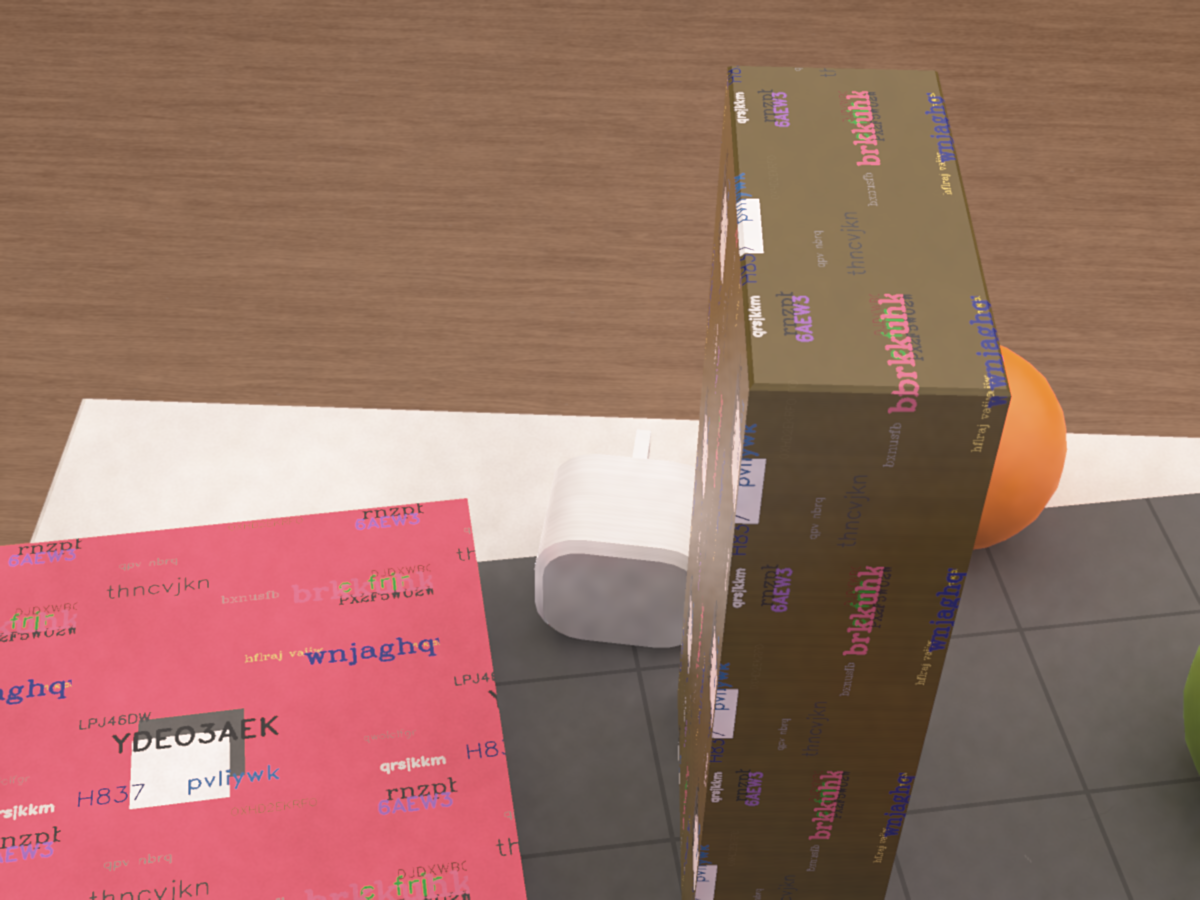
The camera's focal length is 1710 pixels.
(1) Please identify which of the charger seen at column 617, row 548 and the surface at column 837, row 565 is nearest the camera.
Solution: the surface at column 837, row 565
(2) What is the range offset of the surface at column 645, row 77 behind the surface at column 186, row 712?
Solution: approximately 1.841 m
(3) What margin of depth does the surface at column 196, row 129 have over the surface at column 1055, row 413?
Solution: approximately 1.682 m
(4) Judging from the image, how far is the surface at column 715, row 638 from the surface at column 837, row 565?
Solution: approximately 0.039 m
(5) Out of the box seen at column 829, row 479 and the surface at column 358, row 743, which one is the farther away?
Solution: the surface at column 358, row 743
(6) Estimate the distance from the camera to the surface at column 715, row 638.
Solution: approximately 0.315 m
